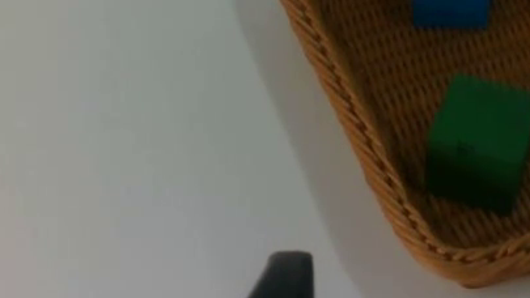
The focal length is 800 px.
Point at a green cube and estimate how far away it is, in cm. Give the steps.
Location: (484, 119)
Endpoints: (462, 202), (495, 82)
Size in pixels = √((495 - 462)² + (202 - 82)²) = 124 px
Real size ≈ 6.7 cm
Depth = focal length × real size / size in pixels = 800 × 6.7 / 124 = 43.2 cm
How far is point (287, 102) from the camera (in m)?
0.508
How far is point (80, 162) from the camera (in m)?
0.486
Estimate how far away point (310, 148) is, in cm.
48.4
